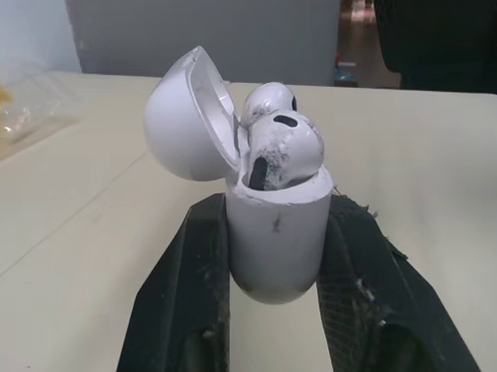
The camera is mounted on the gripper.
How far away from the viewer does the earbud near x=287, y=145 sit? Tell me briefly. Answer: From where the picture was taken, the earbud near x=287, y=145 is about 6.9 cm away.
How far away from the viewer does the lid near x=192, y=125 sit? Tell me briefly. Answer: From where the picture was taken, the lid near x=192, y=125 is about 7.0 cm away.
How wide does the earbud near x=287, y=145 measure? Tell me briefly. Answer: Edge to edge, the earbud near x=287, y=145 spans 1.3 cm.
I'm wondering how far the earbud near x=287, y=145 is from the lid near x=192, y=125. Tell me briefly. Answer: The real-world distance between the lid near x=192, y=125 and the earbud near x=287, y=145 is approximately 1.7 cm.
